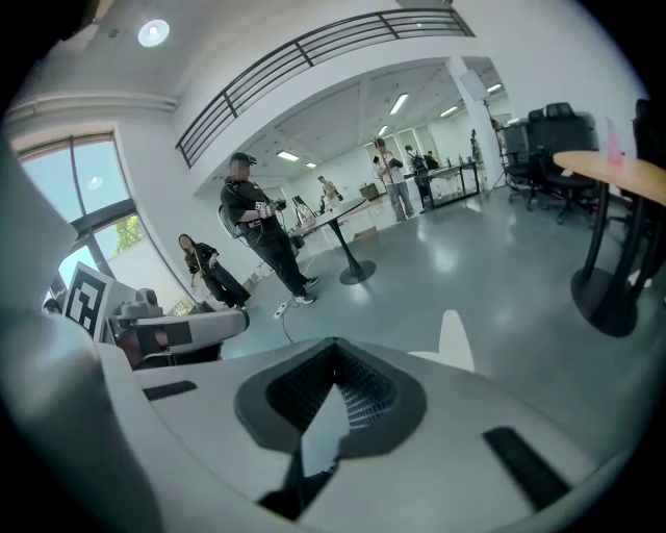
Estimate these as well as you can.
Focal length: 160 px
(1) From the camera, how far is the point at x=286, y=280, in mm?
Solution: 1603 millimeters or so.
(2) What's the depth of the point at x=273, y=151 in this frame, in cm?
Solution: Maybe 334.4 centimeters.
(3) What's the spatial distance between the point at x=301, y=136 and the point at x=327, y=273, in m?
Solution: roughly 3.578 meters
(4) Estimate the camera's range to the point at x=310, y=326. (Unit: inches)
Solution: Around 51.7 inches.
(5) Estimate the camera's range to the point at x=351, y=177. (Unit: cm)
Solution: 628.7 centimeters or so.
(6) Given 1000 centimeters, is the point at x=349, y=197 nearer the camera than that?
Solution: yes
